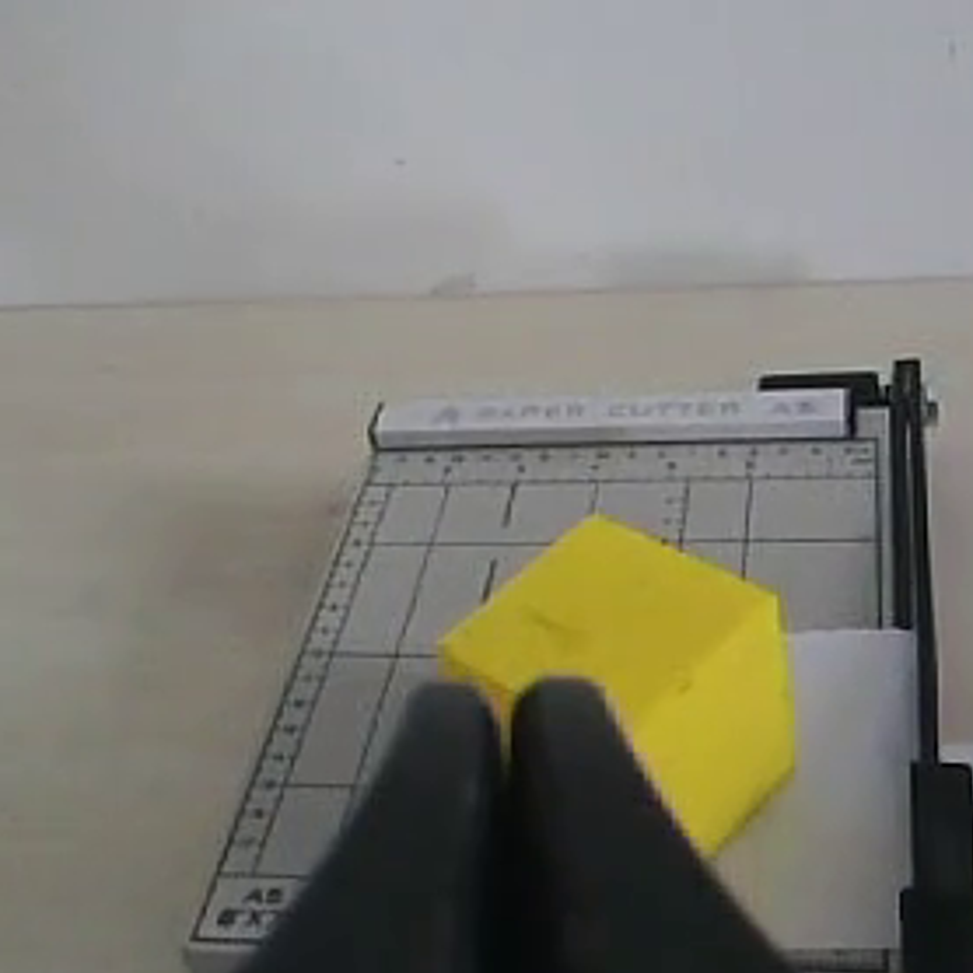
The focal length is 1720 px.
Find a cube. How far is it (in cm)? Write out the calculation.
Pixel: (666, 628)
Opposite edges: (515, 575), (792, 759)
Apparent size = √((792 − 515)² + (759 − 575)²) = 333 px
True size ≈ 8.4 cm
Depth = focal length × true size ÷ apparent size = 1720 × 8.4 ÷ 333 = 43.4 cm
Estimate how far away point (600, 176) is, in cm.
71.1
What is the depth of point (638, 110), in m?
0.690
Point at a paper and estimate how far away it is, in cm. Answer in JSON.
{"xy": [813, 869], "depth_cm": 42.3}
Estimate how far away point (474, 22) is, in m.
0.682
